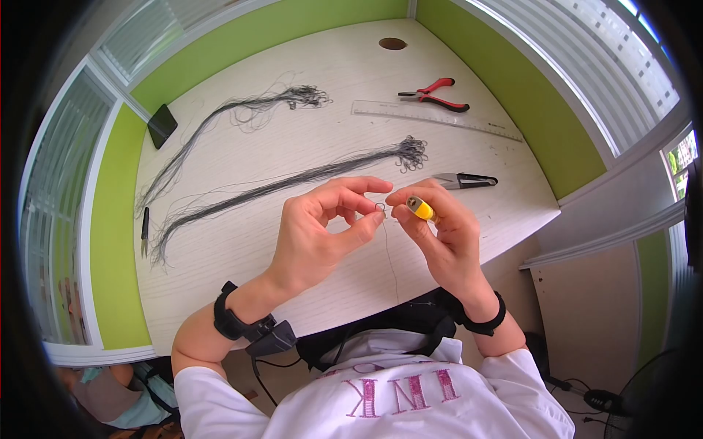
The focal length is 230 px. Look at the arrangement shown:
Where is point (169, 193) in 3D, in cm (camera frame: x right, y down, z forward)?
(-36.4, -4.2, 30.8)

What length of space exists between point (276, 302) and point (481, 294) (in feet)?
0.645

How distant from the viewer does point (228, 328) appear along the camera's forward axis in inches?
7.10

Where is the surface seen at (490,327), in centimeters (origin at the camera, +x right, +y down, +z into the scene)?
(16.0, 13.9, 22.1)

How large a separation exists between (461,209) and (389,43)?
42.8 cm

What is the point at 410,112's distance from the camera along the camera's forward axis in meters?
0.326

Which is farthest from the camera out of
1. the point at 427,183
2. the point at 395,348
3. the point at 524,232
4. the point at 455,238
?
the point at 395,348

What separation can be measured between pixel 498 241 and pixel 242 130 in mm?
443

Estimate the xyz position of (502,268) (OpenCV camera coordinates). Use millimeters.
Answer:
(732, 273, 980)

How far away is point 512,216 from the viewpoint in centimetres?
27.8

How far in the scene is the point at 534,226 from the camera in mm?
274

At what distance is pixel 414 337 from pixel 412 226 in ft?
0.996

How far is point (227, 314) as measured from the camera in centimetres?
18.1

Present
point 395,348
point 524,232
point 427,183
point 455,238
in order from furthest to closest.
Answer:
point 395,348 → point 524,232 → point 427,183 → point 455,238

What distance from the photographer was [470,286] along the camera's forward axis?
0.190 metres

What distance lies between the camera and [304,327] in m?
0.251

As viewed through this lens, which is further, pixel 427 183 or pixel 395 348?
pixel 395 348

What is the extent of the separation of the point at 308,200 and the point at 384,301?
15.6 cm

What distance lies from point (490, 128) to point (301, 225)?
341mm

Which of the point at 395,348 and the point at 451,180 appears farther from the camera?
the point at 395,348

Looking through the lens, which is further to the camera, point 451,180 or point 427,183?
point 451,180

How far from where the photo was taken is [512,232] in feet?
0.897

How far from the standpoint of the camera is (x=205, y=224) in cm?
28.9
